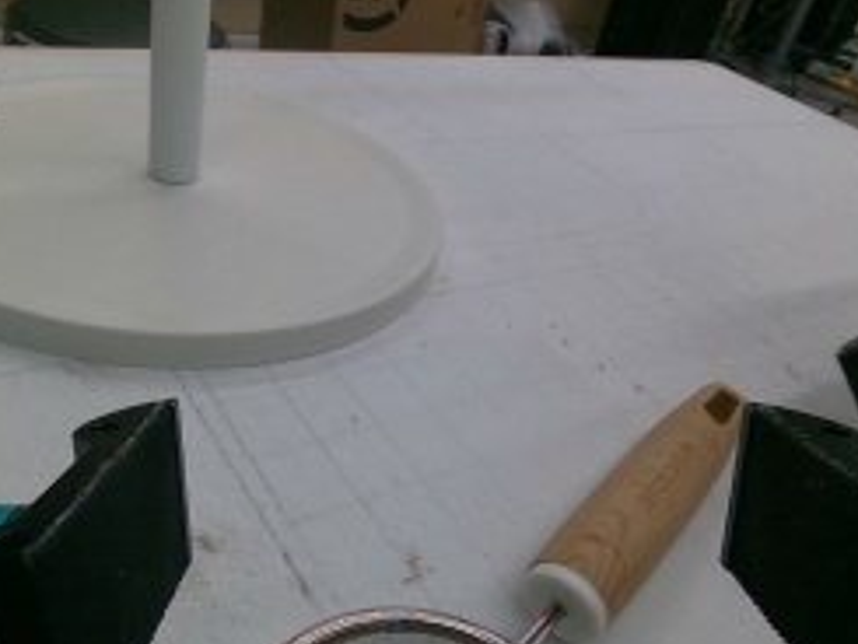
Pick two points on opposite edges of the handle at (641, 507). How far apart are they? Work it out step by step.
Real span ≈ 2.3 cm
Opposite edges: (605, 476), (674, 536)
Apparent span = √((674 - 605)² + (536 - 476)²) = 91 px
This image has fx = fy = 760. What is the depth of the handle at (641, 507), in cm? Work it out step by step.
Depth = focal length · real span / apparent span = 760 · 2.3 / 91 = 19.2 cm
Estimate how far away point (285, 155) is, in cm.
32.6
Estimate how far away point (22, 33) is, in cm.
103.3
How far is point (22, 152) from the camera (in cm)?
28.5
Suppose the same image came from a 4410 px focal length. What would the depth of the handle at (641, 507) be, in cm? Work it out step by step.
Depth = focal length · real span / apparent span = 4410 · 2.3 / 91 = 111.5 cm
